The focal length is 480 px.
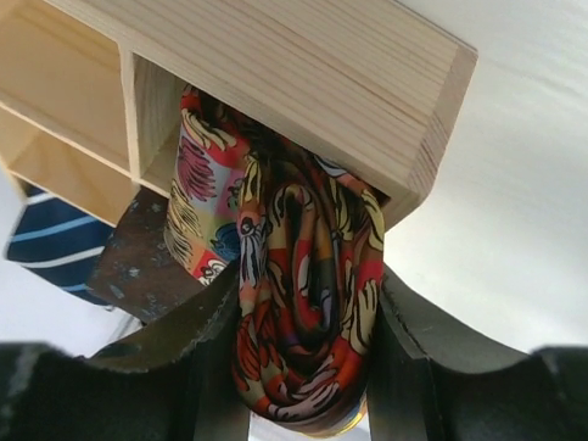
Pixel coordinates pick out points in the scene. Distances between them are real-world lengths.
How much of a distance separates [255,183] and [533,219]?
0.471 feet

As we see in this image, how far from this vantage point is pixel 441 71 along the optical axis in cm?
14.2

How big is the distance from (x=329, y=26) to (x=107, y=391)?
0.388ft

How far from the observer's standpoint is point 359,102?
126 millimetres

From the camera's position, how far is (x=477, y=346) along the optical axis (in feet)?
0.24

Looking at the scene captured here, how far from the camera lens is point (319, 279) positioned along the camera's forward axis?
0.11 metres

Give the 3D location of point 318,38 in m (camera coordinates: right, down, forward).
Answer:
(0.007, -0.051, 0.132)

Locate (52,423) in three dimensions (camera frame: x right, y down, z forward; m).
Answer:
(-0.021, 0.017, 0.039)

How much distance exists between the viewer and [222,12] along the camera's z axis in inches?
4.94

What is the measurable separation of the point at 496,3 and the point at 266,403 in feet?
0.45

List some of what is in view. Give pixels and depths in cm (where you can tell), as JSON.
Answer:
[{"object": "wooden divider box", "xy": [284, 46], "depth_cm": 12.7}, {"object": "rolled multicoloured floral tie", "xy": [306, 301]}]

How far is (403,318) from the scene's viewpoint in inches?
3.76

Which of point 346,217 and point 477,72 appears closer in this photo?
point 346,217

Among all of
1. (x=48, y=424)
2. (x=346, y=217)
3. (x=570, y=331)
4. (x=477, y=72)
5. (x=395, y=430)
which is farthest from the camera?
(x=570, y=331)

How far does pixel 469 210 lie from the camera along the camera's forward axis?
0.21m

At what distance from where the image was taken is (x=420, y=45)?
0.14 metres

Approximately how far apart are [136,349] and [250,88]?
7.0cm

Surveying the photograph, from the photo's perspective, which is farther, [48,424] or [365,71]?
[365,71]
